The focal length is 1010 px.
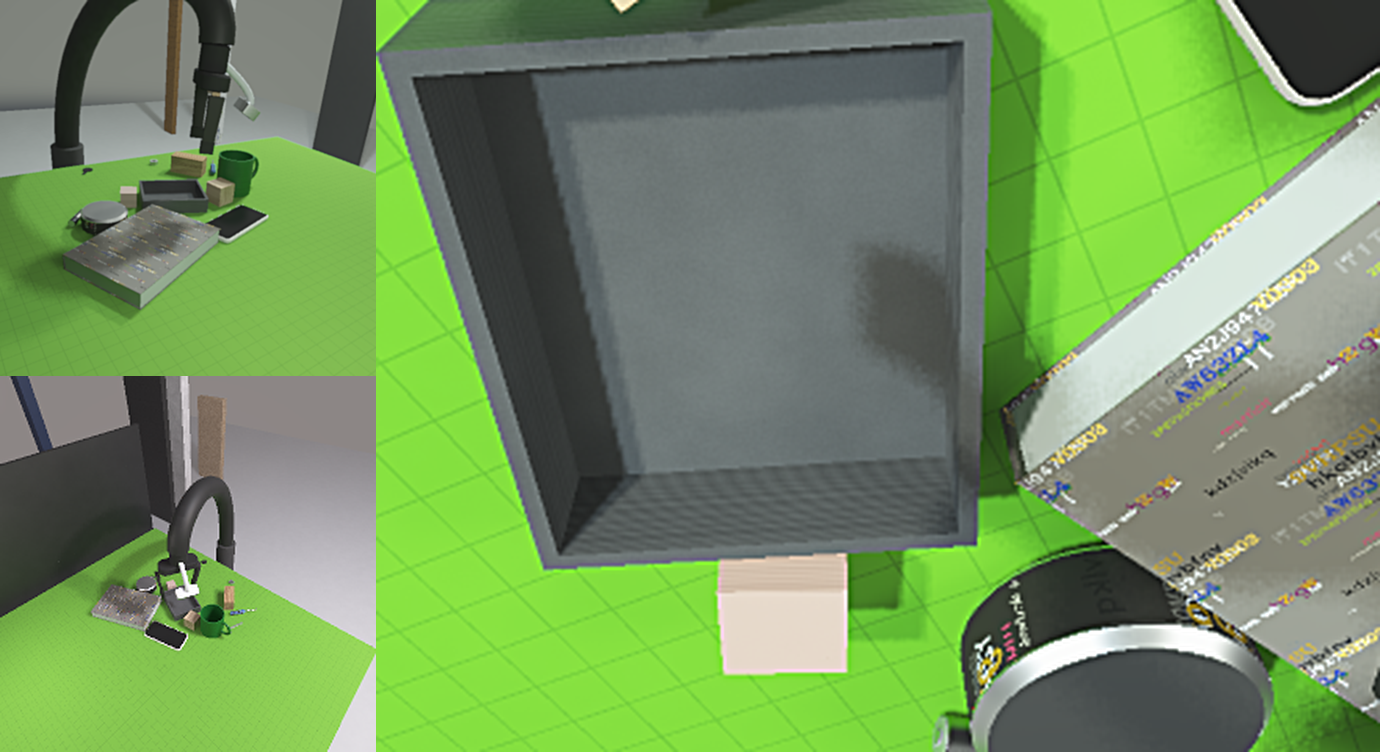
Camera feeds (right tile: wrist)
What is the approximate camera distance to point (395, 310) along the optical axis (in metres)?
0.24

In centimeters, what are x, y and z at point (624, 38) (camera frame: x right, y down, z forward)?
(-4.4, -5.8, 16.7)

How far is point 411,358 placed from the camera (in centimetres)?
24.5

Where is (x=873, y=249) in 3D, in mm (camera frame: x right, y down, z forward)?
(-1, -29, 229)

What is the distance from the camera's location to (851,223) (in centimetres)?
22.4

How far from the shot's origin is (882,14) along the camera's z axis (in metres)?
0.17

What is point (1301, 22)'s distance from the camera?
19.6 cm

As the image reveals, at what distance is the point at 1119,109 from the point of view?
8.42 inches

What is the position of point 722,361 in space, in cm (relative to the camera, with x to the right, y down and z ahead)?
(-3.9, -0.4, 24.7)

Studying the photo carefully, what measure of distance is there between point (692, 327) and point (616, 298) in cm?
1.9

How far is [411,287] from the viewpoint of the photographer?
232mm

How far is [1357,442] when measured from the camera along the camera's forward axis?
0.793ft

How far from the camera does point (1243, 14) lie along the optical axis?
0.19 meters
